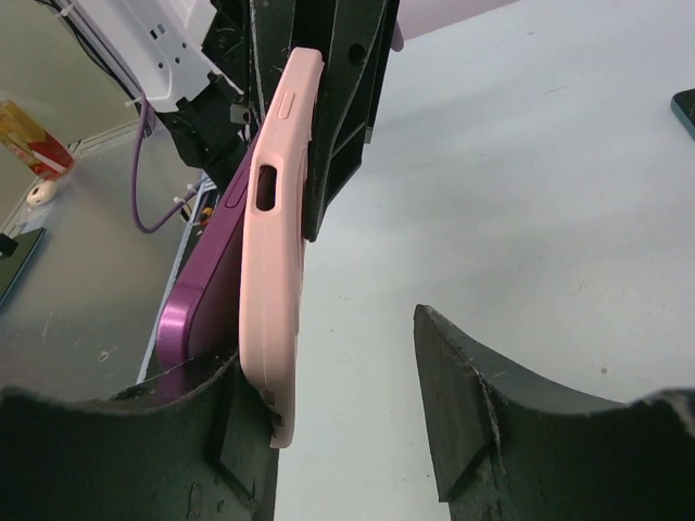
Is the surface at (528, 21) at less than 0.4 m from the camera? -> No.
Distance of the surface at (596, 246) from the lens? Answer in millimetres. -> 348
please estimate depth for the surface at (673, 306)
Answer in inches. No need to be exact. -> 12
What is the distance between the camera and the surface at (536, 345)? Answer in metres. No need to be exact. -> 0.32
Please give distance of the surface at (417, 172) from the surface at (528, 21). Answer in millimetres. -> 318
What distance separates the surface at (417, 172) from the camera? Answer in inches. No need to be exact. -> 19
